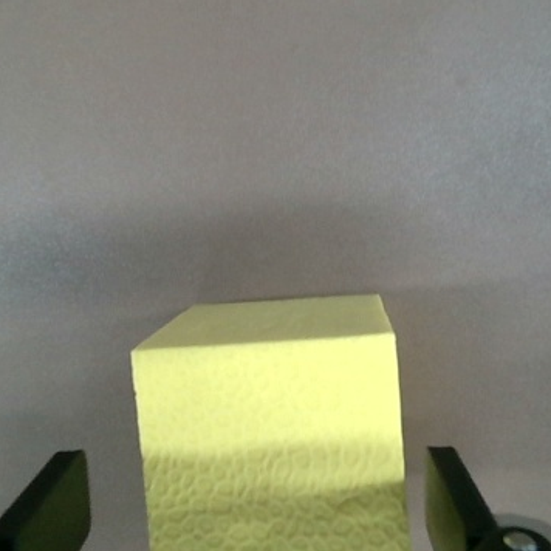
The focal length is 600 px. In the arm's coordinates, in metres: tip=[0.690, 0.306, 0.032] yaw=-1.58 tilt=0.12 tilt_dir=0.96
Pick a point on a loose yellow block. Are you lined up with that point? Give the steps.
Loose yellow block: at (271, 483)
Where the gripper would land: (256, 462)
Offset right in the image ≈ 0.008 m
Offset up in the image ≈ 0.008 m (as if seen from straight overhead; perspective puts the point's pixel below the landing spot)
Image right, in the arm's axes = (cos(yaw), sin(yaw)) = (cos(-1.58), sin(-1.58)) = (-0.009, -1.000)
Image up, in the arm's axes = (-sin(yaw), cos(yaw)) = (1.000, -0.009)
Move = offset right × image right + offset up × image up = 0.008 × (-0.009, -1.000) + 0.008 × (1.000, -0.009) = (0.008, -0.008) m
Target = tip + move = (0.690, 0.306) + (0.008, -0.008) = (0.698, 0.298) m
Length of the move = √(0.008² + (-0.008)²) = 0.011 m
Lined up (within 0.02 m)? 0.011 < 0.02, so yes
